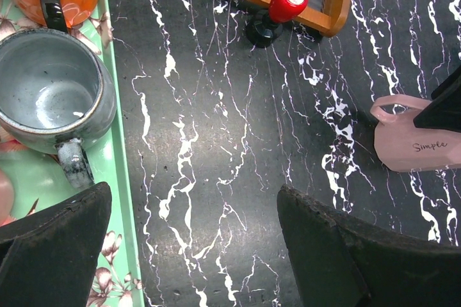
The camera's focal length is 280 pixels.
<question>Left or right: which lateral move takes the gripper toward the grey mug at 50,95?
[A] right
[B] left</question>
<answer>B</answer>
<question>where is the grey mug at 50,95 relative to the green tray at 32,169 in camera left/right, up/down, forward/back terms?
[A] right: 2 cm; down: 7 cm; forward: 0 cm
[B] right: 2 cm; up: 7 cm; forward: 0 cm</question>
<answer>B</answer>
